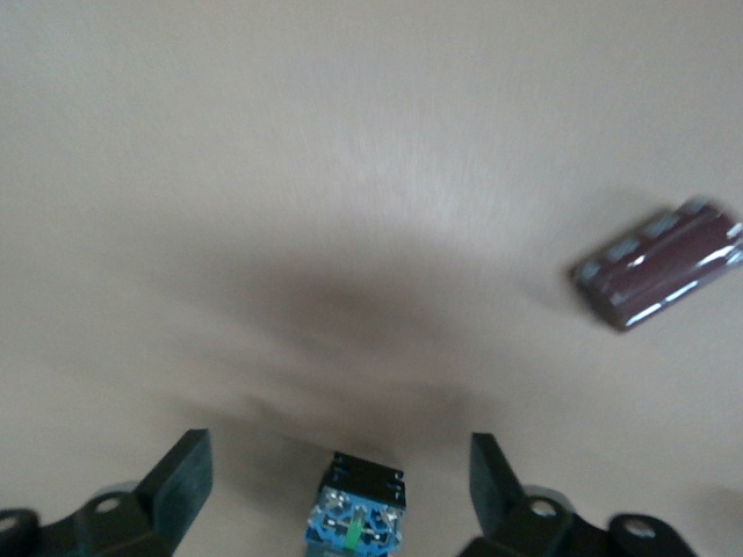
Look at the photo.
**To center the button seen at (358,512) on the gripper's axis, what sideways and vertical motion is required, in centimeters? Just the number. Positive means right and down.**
[0.5, 3.1]

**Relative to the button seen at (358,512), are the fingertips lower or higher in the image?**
Higher.

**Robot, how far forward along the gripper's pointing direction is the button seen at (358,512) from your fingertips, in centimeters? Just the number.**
0.6

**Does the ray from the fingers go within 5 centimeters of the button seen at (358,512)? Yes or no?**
Yes.

